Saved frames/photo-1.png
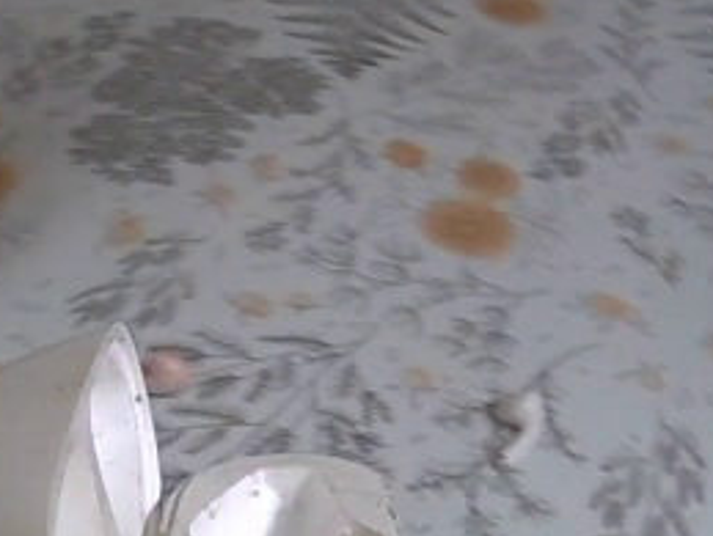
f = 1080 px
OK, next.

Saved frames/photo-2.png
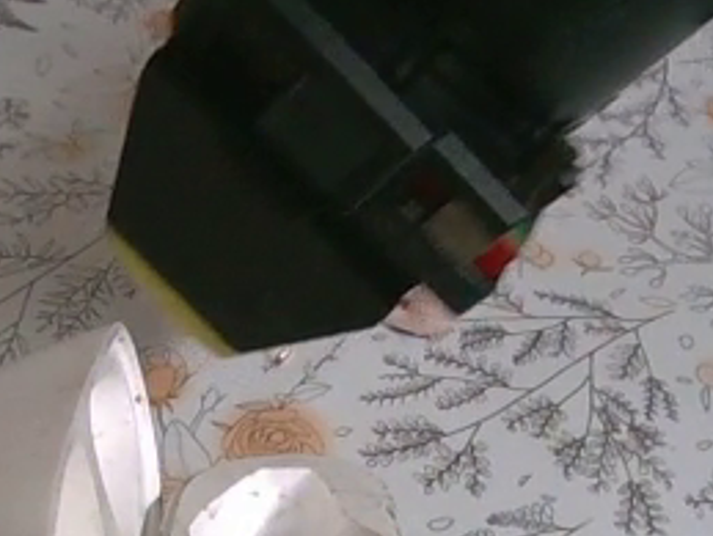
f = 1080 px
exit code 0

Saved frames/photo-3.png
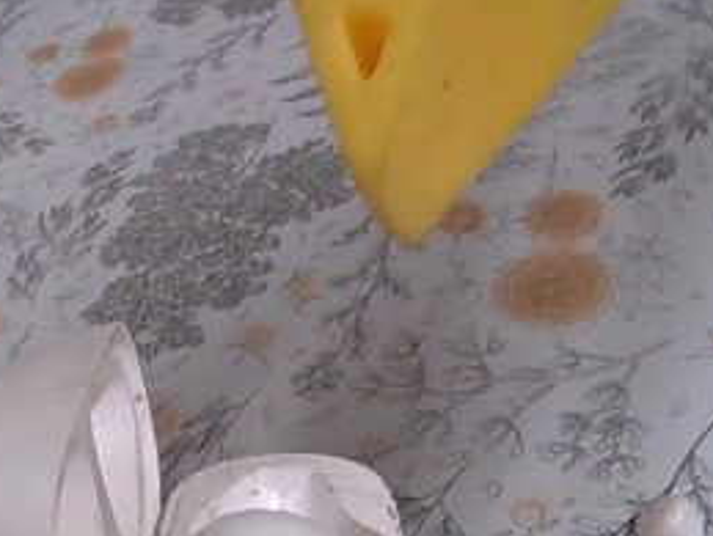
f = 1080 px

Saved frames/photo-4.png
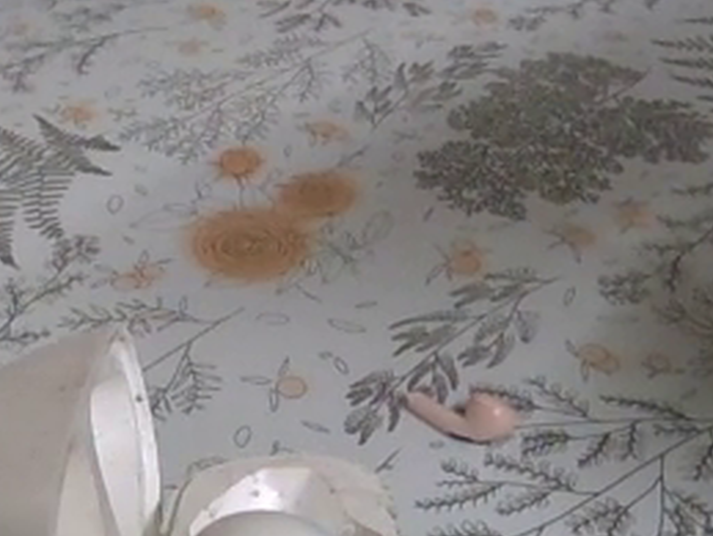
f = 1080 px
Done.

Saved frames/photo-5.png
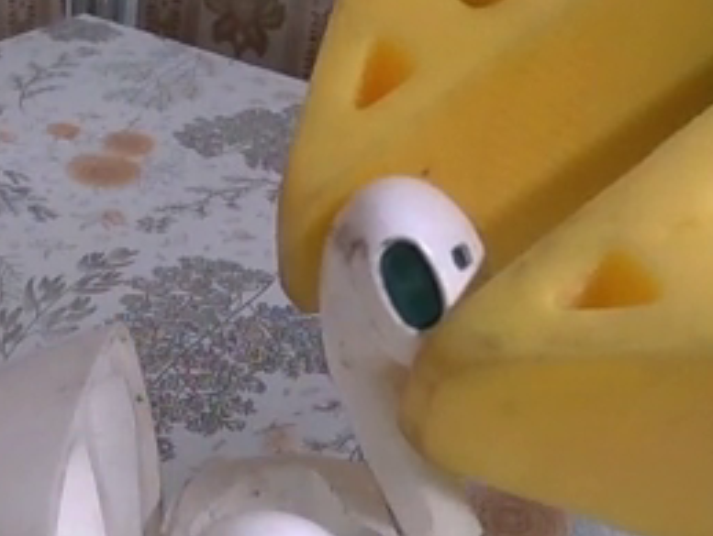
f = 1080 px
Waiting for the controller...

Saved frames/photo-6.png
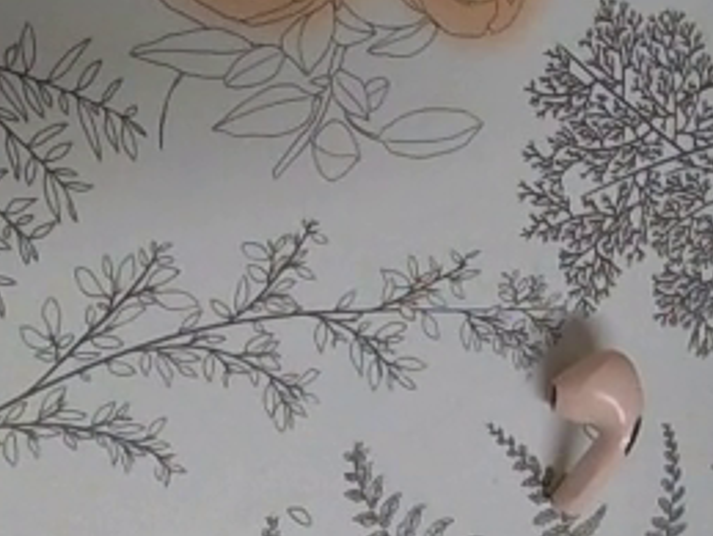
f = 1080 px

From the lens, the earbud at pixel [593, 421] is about 20 cm away.
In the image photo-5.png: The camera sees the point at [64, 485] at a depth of 6 cm.
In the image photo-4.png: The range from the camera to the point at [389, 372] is 34 cm.
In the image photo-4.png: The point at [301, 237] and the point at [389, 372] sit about 8 cm from each other.
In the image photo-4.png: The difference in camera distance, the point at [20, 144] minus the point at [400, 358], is 9 cm.
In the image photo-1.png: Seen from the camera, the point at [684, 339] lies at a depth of 42 cm.
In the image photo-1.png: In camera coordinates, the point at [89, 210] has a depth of 43 cm.
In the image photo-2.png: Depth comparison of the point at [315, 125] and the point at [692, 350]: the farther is the point at [692, 350].
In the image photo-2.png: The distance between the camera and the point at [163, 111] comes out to 18 cm.
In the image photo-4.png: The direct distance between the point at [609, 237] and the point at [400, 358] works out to 11 cm.
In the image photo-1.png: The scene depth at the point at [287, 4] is 59 cm.
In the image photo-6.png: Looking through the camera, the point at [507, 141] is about 20 cm away.
